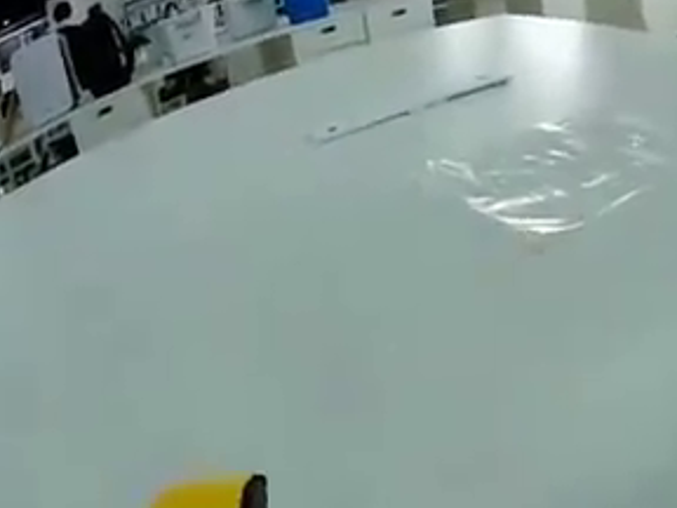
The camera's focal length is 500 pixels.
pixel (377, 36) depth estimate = 242cm.
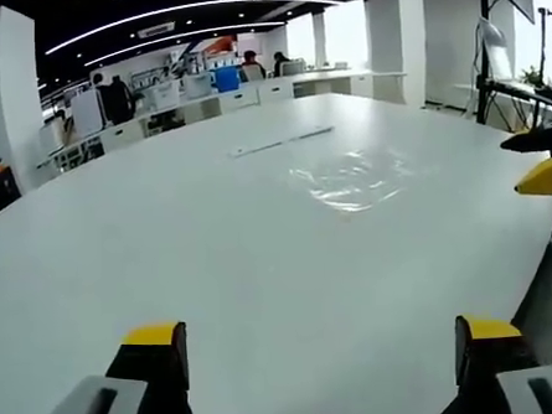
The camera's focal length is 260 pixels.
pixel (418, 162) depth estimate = 44cm.
